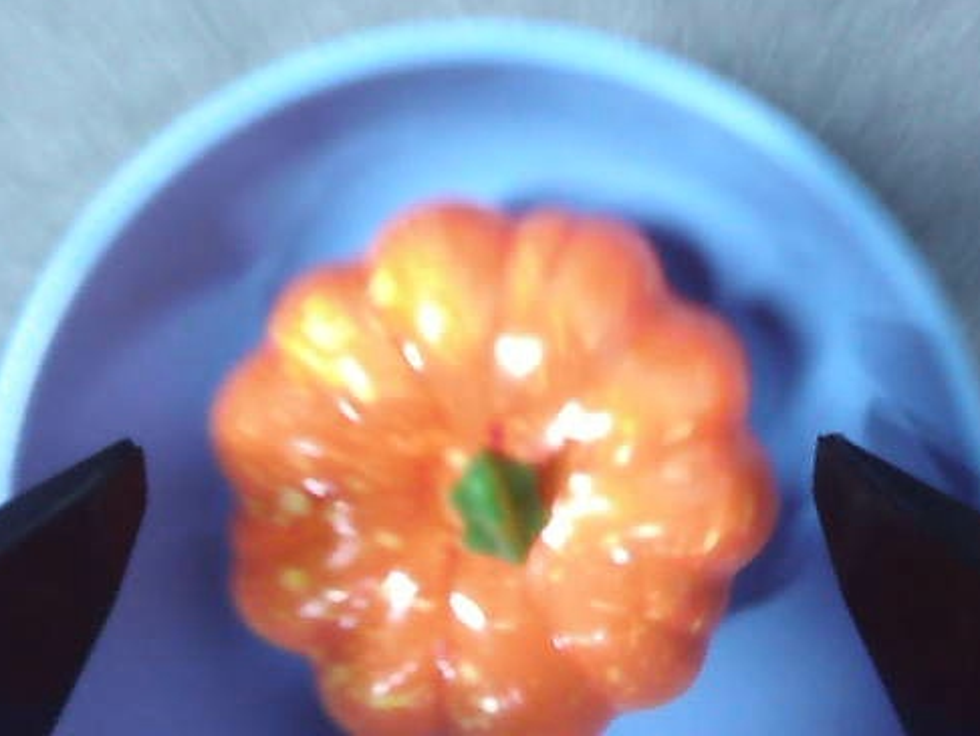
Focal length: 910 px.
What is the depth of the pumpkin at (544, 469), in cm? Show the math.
True span ~ 7.4 cm
Edge pixels: (224, 469), (769, 469)
Span in pixels = 769 - 224 = 545 px
Distance from the camera = focal length * true span / span in pixels = 910 * 7.4 / 545 = 12.4 cm
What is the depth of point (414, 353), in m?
0.120
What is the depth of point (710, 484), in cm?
11.5
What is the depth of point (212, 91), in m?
0.183
